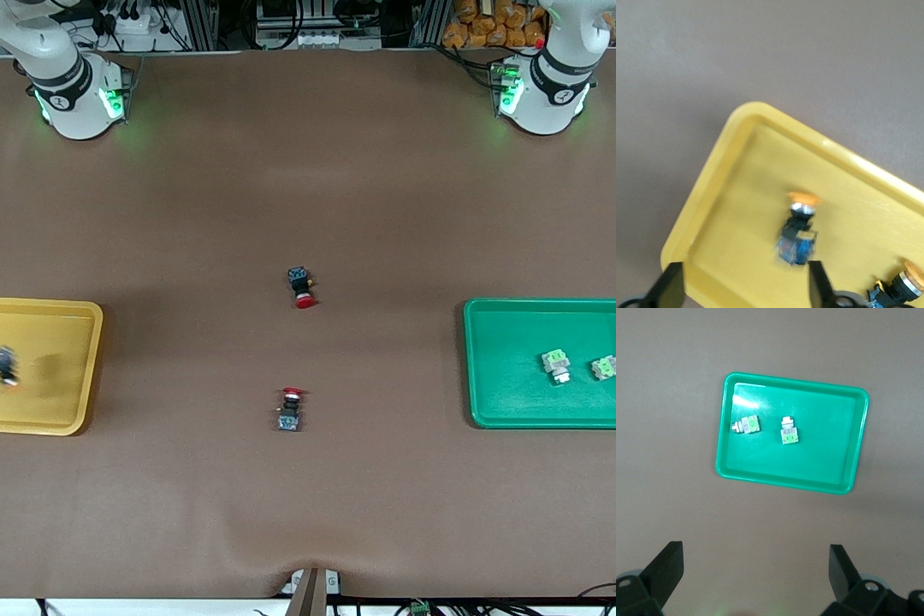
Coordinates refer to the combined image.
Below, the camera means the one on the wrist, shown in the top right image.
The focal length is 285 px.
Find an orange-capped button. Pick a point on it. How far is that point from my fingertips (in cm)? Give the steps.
Where the fingertips would meet: at (745, 271), depth ≈ 16.4 cm
Orange-capped button: at (797, 229), depth ≈ 32.9 cm
Forward = object depth - fingertip depth = 32.9 - 16.4 = 16.5 cm
Right of the fingertips ≈ 4.9 cm
Down from the fingertips ≈ 1.2 cm
Distance = √(forward² + right² + down²) = √(16.5² + 4.9² + 1.2²) = 17.3 cm
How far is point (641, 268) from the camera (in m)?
0.416
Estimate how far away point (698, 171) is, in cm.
38.1
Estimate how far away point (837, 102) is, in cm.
32.9
